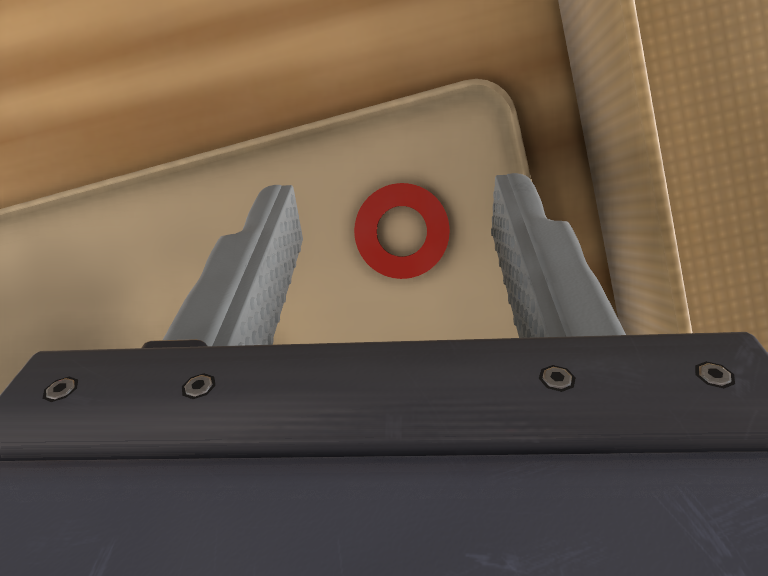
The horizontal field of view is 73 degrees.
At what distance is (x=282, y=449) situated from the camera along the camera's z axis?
0.065m

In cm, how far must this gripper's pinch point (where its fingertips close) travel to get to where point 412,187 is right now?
10.0

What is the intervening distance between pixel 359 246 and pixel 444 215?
1.79 inches

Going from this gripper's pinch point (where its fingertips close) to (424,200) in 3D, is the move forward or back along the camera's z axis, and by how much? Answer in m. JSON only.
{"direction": "forward", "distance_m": 0.096}

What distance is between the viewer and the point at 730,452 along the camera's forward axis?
6.2cm

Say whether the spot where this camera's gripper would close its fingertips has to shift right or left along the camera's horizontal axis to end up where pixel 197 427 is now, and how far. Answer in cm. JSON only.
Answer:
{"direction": "left", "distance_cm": 2.8}

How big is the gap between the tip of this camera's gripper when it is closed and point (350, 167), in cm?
10.9

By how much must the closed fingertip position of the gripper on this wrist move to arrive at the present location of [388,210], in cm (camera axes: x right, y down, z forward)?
(-0.1, -1.5, 10.2)

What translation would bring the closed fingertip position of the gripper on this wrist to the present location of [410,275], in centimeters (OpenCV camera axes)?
(1.0, 1.9, 10.1)

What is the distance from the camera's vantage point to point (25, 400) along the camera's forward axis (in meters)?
0.074

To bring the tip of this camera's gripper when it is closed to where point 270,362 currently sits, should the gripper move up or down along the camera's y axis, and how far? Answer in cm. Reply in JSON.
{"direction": "down", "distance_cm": 3.6}

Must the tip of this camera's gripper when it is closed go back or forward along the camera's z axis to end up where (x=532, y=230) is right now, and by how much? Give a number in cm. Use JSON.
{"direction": "back", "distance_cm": 3.7}

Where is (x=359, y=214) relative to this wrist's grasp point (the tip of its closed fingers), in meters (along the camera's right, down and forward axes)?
(-0.016, -0.012, 0.099)

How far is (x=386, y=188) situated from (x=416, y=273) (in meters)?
0.045

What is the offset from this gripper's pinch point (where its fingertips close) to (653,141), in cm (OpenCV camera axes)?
(9.5, -2.9, 2.8)

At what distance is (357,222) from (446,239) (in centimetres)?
4.6

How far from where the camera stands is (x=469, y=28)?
0.255 meters

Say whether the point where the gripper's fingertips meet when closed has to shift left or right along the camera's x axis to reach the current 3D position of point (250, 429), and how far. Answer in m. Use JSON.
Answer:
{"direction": "left", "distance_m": 0.021}

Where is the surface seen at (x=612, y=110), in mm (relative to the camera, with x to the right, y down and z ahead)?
(94, -73, 213)

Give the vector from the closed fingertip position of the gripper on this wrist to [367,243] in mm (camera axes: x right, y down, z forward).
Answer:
(-12, 2, 101)
